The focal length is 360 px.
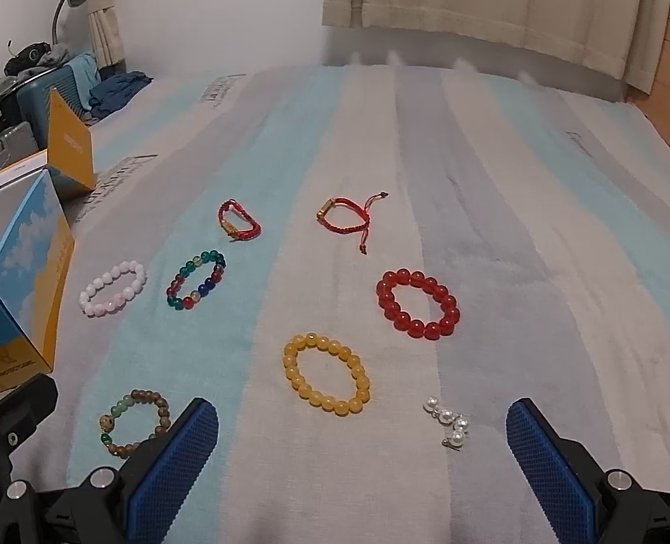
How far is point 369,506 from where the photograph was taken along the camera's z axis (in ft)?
0.603

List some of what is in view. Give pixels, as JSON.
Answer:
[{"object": "red bead bracelet", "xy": [418, 304]}, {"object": "yellow bracelet", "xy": [326, 373]}]

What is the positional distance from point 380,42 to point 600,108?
2.648 ft

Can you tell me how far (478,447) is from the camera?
0.680 feet

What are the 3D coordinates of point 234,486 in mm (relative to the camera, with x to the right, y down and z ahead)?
(-67, 135, 193)

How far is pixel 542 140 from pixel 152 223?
79.9 centimetres

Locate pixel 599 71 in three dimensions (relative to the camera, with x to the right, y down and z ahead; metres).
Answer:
(0.928, -0.767, 0.885)

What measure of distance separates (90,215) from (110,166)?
240 mm

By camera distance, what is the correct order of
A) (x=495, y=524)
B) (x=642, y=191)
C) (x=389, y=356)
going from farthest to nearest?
(x=642, y=191) → (x=389, y=356) → (x=495, y=524)

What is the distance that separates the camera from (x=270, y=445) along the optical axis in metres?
0.216

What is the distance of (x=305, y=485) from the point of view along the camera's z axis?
19.5 cm

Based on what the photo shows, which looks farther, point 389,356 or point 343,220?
point 343,220

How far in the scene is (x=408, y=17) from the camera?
0.916m

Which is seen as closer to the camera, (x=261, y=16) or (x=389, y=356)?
(x=389, y=356)

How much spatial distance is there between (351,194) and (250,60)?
3.319 ft

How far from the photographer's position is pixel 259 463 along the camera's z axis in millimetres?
206

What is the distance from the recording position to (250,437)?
220 mm

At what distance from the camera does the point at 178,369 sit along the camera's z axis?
0.261m
